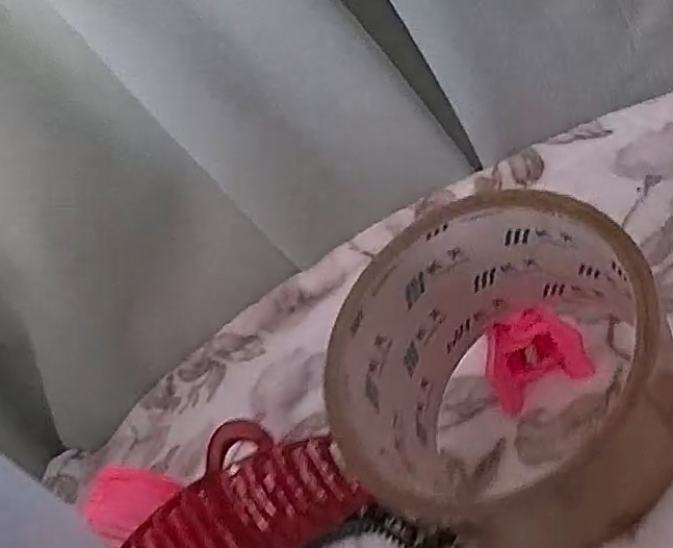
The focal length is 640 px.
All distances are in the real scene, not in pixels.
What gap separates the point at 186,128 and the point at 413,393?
7.30 inches

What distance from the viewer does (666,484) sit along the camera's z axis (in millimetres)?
139

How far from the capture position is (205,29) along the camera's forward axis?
265 millimetres

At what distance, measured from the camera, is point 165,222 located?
355mm

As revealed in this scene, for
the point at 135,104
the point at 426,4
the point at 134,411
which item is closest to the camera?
the point at 426,4

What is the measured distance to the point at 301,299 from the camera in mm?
360

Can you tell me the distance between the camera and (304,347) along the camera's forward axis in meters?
0.335

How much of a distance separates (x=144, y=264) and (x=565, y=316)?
0.831 ft

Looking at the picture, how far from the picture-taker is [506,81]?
288 millimetres

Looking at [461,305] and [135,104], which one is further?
[135,104]

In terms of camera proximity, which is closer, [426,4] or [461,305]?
[461,305]

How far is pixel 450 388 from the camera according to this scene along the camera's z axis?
22.9 cm

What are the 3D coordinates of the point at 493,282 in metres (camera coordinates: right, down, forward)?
(0.045, 0.002, 0.183)

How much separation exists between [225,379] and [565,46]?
26.0 cm

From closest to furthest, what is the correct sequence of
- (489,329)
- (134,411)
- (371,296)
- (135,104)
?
(371,296)
(489,329)
(135,104)
(134,411)

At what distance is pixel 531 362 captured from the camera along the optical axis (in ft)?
0.651

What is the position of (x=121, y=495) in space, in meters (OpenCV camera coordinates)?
(-0.092, 0.083, 0.242)

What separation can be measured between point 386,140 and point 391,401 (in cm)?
16.8

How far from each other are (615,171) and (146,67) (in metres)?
0.214

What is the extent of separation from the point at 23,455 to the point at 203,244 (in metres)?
0.296

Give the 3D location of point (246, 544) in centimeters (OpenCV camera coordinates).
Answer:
(-3.3, 8.8, 20.2)

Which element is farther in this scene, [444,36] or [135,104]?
[135,104]

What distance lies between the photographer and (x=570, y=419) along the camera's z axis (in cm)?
18.0
